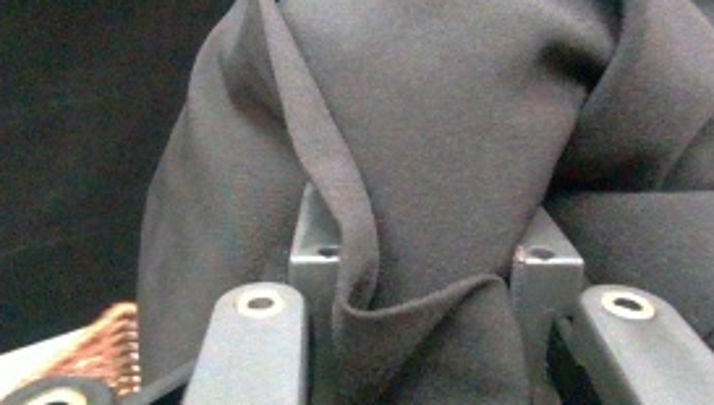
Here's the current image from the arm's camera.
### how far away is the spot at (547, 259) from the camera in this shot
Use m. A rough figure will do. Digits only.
0.08

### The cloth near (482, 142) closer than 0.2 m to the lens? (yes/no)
Yes.

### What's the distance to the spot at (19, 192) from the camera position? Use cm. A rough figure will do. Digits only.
115

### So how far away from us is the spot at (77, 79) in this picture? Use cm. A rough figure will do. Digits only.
112

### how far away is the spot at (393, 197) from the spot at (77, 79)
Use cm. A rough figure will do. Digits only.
121

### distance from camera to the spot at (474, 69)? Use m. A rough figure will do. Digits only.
0.08

